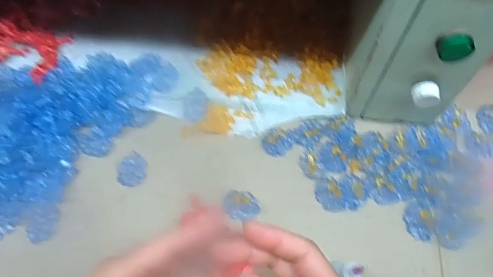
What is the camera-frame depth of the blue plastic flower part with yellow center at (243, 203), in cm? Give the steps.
Edges: (222, 205), (259, 205)
Physical span parallel to the image plane ≈ 4.0 cm
Span in pixels = 259 - 222 = 37 px
Focal length ≈ 370 px
Distance = focal length · physical span / span in pixels = 370 · 4.0 / 37 = 40.0 cm
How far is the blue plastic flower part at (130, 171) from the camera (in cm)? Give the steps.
Edges: (133, 151), (132, 186)
Physical span parallel to the image plane ≈ 4.0 cm
Span in pixels = √((133 - 132)² + (186 - 151)²) = 35 px
Distance = focal length · physical span / span in pixels = 370 · 4.0 / 35 = 42.3 cm
